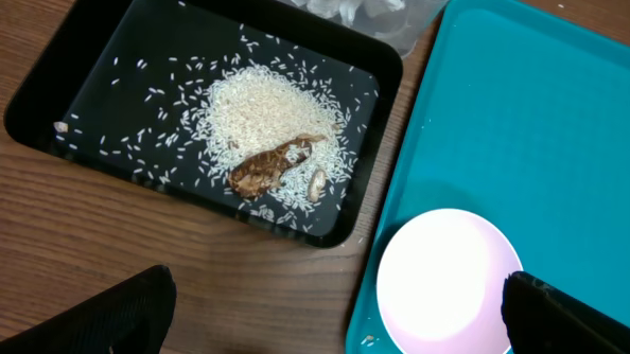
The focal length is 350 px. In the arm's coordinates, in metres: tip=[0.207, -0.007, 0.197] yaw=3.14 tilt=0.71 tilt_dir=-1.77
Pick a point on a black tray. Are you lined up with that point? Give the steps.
Black tray: at (154, 16)
Going straight down, the gripper lands at: (299, 259)
Offset right in the picture ≈ -0.141 m
Offset up in the picture ≈ 0.216 m
Picture right, in the arm's axes = (cos(yaw), sin(yaw)) = (cos(3.14), sin(3.14)) = (-1.000, 0.002)
Picture up, in the arm's axes = (-sin(yaw), cos(yaw)) = (-0.002, -1.000)
Move = offset right · picture right + offset up · picture up = -0.141 · (-1.000, 0.002) + 0.216 · (-0.002, -1.000) = (0.141, -0.216) m
Target = tip + move = (0.207, -0.007) + (0.141, -0.216) = (0.348, -0.223) m
Distance to move = √(0.141² + (-0.216)²) = 0.258 m
Lined up (within 0.02 m)? 0.258 ≥ 0.02, so no
